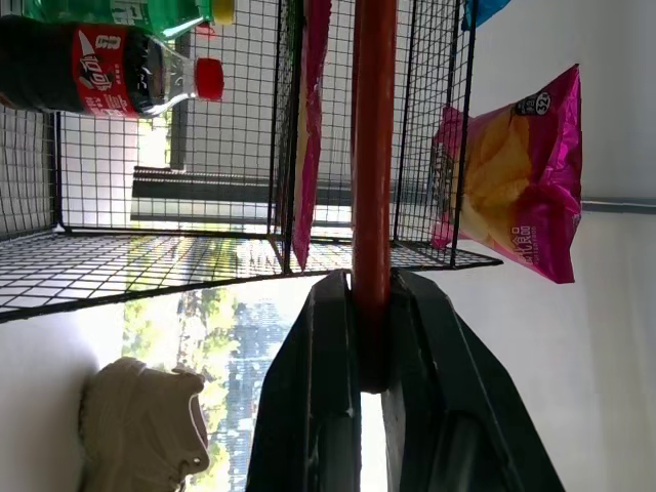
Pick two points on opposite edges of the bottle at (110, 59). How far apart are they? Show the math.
True size: about 5.5 cm
Opposite edges: (106, 115), (114, 26)
Apparent size = sqrt((114 - 106)^2 + (115 - 26)^2) = 89 px
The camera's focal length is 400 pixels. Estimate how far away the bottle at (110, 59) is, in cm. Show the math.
Depth = focal length * true size / apparent size = 400 * 5.5 / 89 = 24.7 cm
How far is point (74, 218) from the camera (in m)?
0.389
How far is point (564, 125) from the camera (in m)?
0.253
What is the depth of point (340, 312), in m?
0.075
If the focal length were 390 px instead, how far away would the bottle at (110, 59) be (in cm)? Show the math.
Depth = focal length * true size / apparent size = 390 * 5.5 / 89 = 24.1 cm
